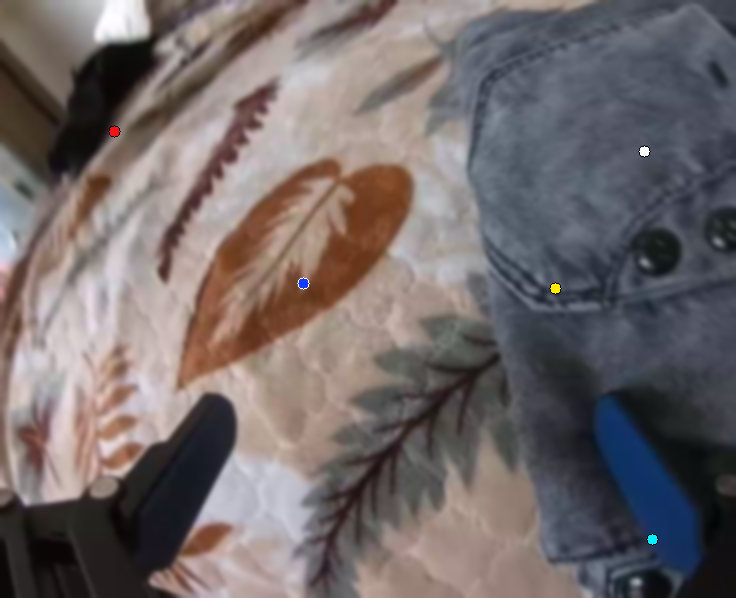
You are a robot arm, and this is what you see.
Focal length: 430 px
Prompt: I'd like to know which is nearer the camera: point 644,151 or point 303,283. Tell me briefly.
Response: Looking at point 644,151 and point 303,283, the camera sits closer to point 644,151.

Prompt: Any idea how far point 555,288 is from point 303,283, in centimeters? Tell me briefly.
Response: As the crow flies, point 555,288 to point 303,283 is 11.8cm.

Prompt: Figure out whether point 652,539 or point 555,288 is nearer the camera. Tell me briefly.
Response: Of point 555,288 and point 652,539, the shallower in depth is point 652,539.

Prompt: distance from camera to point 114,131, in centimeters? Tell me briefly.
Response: Point 114,131 is at a depth of 59.6cm.

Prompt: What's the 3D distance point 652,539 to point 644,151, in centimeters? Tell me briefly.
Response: Going straight from point 652,539 to point 644,151 covers 10.7cm.

